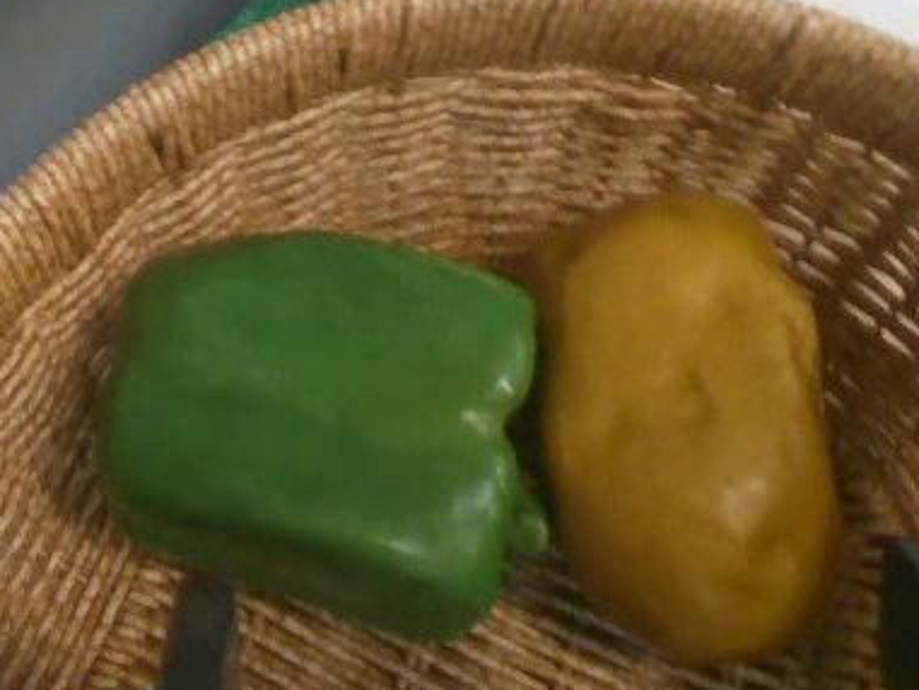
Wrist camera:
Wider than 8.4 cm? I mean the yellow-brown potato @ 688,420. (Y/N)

N

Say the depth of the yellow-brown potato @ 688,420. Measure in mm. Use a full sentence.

The estimated depth of the yellow-brown potato @ 688,420 from the camera is 266 mm.

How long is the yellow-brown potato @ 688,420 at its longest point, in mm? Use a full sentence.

End to end, the yellow-brown potato @ 688,420 spans about 91 mm.

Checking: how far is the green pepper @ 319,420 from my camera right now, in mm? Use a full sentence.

The green pepper @ 319,420 sits 254 mm from the camera.

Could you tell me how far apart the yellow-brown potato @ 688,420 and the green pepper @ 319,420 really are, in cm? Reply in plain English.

Straight-line distance, the yellow-brown potato @ 688,420 to the green pepper @ 319,420: 6.8 cm.

